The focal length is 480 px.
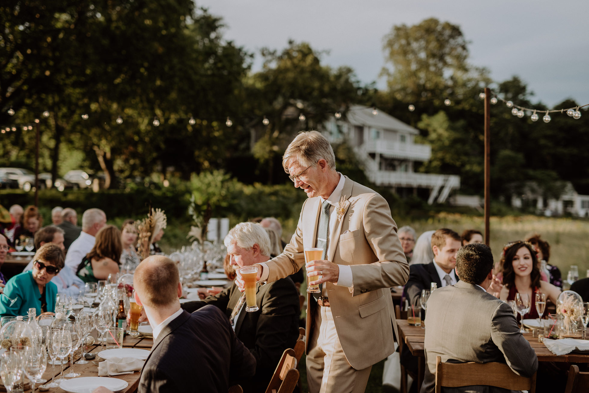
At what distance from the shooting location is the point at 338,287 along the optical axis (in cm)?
258

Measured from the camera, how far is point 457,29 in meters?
44.9

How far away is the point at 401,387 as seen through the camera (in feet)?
14.7

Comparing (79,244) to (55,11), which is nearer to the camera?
(79,244)

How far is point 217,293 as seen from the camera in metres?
4.45

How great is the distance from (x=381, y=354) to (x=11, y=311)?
9.24 feet

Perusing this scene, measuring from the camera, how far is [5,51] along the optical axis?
15.2 metres

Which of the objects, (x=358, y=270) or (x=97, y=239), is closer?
(x=358, y=270)

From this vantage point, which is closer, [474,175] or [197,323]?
[197,323]

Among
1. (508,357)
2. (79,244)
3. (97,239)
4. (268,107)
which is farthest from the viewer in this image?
(268,107)

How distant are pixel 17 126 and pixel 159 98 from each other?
17.3ft

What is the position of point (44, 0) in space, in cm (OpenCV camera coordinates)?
(-761, -599, 1464)

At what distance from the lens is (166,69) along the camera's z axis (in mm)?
18375

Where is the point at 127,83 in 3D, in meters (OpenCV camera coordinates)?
(-6.11, -4.13, 17.56)

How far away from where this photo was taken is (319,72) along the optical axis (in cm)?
2861

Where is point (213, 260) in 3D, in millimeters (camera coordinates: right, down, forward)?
(-1214, 961, 7219)

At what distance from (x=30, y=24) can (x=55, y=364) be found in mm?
15785

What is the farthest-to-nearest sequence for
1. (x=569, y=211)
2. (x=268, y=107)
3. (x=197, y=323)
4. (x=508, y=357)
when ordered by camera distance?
1. (x=569, y=211)
2. (x=268, y=107)
3. (x=508, y=357)
4. (x=197, y=323)

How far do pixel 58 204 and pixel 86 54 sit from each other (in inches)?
271

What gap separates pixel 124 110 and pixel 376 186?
16.6 meters

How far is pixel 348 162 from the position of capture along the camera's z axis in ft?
101

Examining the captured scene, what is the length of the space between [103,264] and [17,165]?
43019 mm

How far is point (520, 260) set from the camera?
4.41 meters
